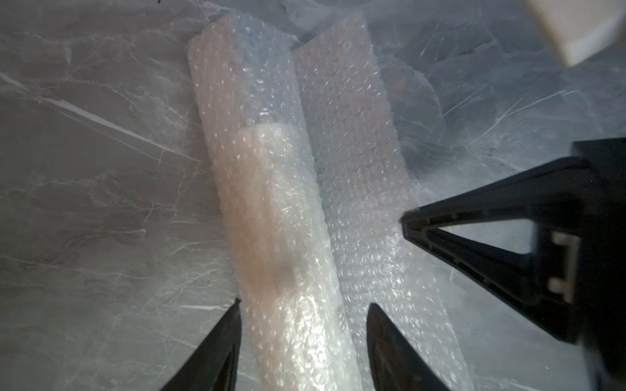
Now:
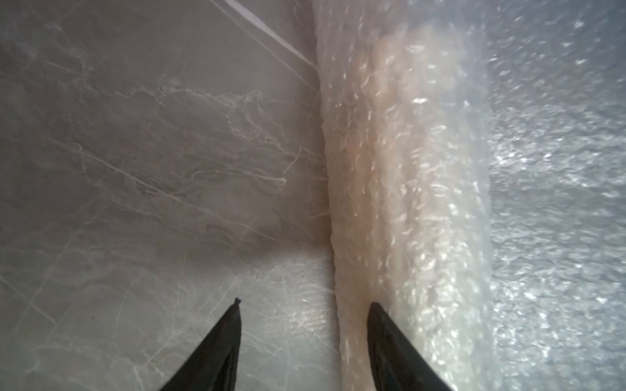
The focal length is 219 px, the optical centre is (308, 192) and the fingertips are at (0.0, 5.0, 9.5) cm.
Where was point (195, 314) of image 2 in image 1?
[84, 358]
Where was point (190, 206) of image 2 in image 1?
[67, 269]
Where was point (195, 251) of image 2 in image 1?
[77, 305]
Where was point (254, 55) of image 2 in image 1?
[102, 144]
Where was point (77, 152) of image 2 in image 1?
out of view
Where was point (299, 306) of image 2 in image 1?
[174, 326]
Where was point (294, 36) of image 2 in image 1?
[134, 125]
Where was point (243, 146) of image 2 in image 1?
[106, 212]
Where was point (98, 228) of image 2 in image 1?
out of view
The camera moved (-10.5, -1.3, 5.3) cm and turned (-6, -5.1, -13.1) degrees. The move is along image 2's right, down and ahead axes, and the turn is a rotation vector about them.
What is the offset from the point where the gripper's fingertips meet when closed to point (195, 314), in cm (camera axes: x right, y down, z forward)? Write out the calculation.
Match in image 1: (84, 358)
Lens distortion: small
Corrected for the turn = (84, 358) rotated by (6, 5.1, 13.1) degrees = (107, 269)
Shift in x = 107 - 195 = -88 px
Pixels from centre = 107 - 308 = -201 px
Depth = (focal length * move right - pixels from centre * move ahead) / shift = (219 * (-10.5) - (-201) * 5.3) / (-88) = (-2299.5 - (-1065.3)) / (-88) = -1234.2 / (-88) = 14.0 cm
Right of the camera: about -7.2 cm
Down from the camera: about 7.3 cm
From the fingertips = (right, down, depth) - fingertips = (-7.2, 7.3, 14.0) - (0.0, 5.0, 9.5) = (-7.2, 2.3, 4.5) cm
If I closed now, would that point be between the fingertips? no
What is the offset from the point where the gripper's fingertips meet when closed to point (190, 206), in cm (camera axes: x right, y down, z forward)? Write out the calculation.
Match in image 1: (67, 269)
Lens distortion: small
Corrected for the turn = (67, 269) rotated by (6, 5.1, 13.1) degrees = (103, 191)
Shift in x = 103 - 190 = -87 px
Pixels from centre = 103 - 308 = -205 px
Depth = (focal length * move right - pixels from centre * move ahead) / shift = (219 * (-10.5) - (-205) * 5.3) / (-87) = (-2299.5 - (-1086.5)) / (-87) = -1213 / (-87) = 13.9 cm
Right of the camera = (x - centre x) * depth / focal length = (190 - 308) * 13.9 / 219 = -7.5 cm
Down from the camera = (y - centre y) * depth / focal length = (206 - 192) * 13.9 / 219 = 0.9 cm
From the fingertips = (right, down, depth) - fingertips = (-7.5, 0.9, 13.9) - (0.0, 5.0, 9.5) = (-7.5, -4.1, 4.4) cm
If I closed now, would that point be between the fingertips? no
